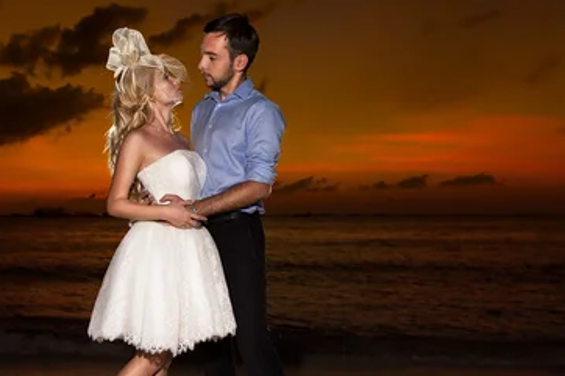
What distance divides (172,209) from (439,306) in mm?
21156

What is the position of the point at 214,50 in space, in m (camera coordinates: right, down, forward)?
(-0.33, -0.66, 5.05)

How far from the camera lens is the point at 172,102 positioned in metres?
5.30

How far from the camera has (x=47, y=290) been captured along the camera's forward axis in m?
28.9

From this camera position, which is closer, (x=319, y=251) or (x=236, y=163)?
(x=236, y=163)

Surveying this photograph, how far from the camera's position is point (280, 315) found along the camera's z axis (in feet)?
76.2

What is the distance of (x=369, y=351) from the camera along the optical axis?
1856cm

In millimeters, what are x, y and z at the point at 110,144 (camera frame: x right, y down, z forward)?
(-879, -224, 5340)

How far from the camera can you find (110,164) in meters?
5.38

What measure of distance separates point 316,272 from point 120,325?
2848 centimetres

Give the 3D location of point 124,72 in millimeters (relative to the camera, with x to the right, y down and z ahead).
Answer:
(-783, -572, 5193)

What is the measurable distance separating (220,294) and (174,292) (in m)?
0.23

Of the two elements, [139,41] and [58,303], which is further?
[58,303]

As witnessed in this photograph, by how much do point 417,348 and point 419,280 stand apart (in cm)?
1310

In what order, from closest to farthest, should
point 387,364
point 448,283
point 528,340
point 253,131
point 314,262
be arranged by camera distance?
point 253,131 → point 387,364 → point 528,340 → point 448,283 → point 314,262

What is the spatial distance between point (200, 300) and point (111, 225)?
2360 inches

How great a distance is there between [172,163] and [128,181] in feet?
0.76

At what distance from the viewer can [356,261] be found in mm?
37333

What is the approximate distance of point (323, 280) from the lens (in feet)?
102

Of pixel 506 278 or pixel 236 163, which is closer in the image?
pixel 236 163

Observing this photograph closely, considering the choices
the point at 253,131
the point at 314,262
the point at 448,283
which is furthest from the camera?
the point at 314,262

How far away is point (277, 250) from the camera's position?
41840mm

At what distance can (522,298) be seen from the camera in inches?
1071
